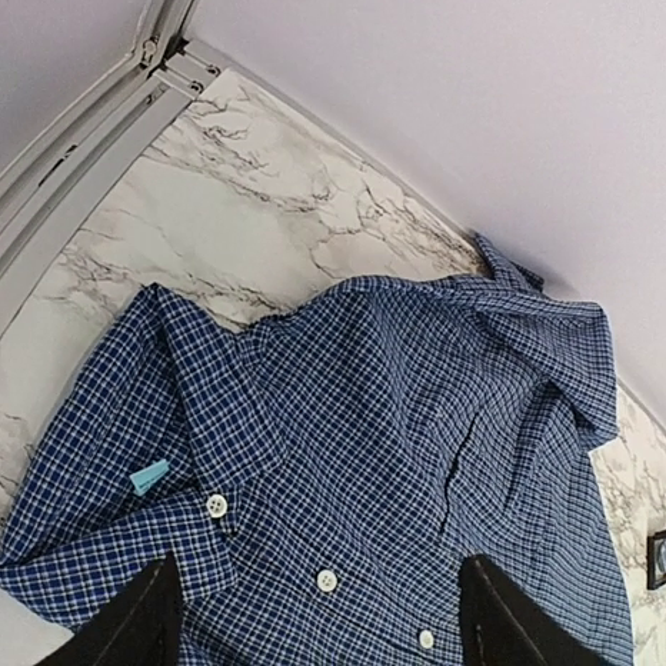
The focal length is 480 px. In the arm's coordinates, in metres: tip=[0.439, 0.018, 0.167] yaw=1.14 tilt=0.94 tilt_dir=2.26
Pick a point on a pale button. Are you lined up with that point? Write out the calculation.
Pale button: pixel (217, 508)
Spot straight below the gripper: (167, 543)
Gap right in the picture: about 0.029 m
Gap up in the picture: about 0.019 m
Picture right, in the arm's axes = (cos(yaw), sin(yaw)) = (cos(1.14), sin(1.14)) = (0.418, 0.909)
Picture up, in the arm's axes = (-sin(yaw), cos(yaw)) = (-0.909, 0.418)
Move = gap right * picture right + gap up * picture up = 0.029 * (0.418, 0.909) + 0.019 * (-0.909, 0.418) = (-0.005, 0.034) m
Target = tip + move = (0.439, 0.018) + (-0.005, 0.034) = (0.434, 0.052) m
Distance to move = sqrt((-0.005)^2 + 0.034^2) = 0.034 m
Lined up (within 0.02 m)? 0.034 >= 0.02, so no
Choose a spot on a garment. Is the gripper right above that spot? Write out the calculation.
Garment: pixel (399, 429)
Spot straight below the gripper: (167, 543)
Gap right in the picture: about 0.138 m
Gap up in the picture: about 0.067 m
Picture right, in the arm's axes = (cos(yaw), sin(yaw)) = (cos(1.14), sin(1.14)) = (0.418, 0.909)
Picture up, in the arm's axes = (-sin(yaw), cos(yaw)) = (-0.909, 0.418)
Move = gap right * picture right + gap up * picture up = 0.138 * (0.418, 0.909) + 0.067 * (-0.909, 0.418) = (-0.003, 0.153) m
Target = tip + move = (0.439, 0.018) + (-0.003, 0.153) = (0.436, 0.171) m
Distance to move = sqrt((-0.003)^2 + 0.153^2) = 0.153 m
Lined up (within 0.02 m)? 0.153 >= 0.02, so no
